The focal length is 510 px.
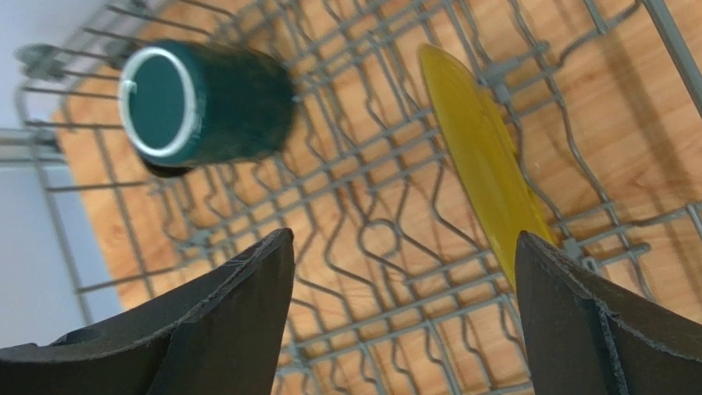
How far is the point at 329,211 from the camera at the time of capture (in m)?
0.39

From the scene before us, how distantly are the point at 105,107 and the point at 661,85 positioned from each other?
0.49 m

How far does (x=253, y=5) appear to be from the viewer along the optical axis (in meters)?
0.41

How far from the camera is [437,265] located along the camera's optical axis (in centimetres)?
34.9

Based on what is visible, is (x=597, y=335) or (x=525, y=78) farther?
(x=525, y=78)

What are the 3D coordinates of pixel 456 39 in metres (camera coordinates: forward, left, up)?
(0.326, -0.070, 0.105)

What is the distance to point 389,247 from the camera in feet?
1.21

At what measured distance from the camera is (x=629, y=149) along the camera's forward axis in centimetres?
27.8

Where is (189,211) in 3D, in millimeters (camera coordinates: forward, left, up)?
(473, 143, -12)

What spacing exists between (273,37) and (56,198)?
0.35m

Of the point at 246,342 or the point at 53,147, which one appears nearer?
the point at 246,342

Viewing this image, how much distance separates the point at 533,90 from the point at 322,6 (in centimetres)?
17.3

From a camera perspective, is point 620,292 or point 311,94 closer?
point 620,292

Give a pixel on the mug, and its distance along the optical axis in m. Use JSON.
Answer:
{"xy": [210, 106], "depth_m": 0.329}

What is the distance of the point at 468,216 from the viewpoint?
1.100 ft

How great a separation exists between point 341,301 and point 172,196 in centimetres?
19.7

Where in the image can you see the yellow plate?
(487, 165)

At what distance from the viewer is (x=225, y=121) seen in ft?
1.12

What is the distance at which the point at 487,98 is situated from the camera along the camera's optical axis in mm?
290
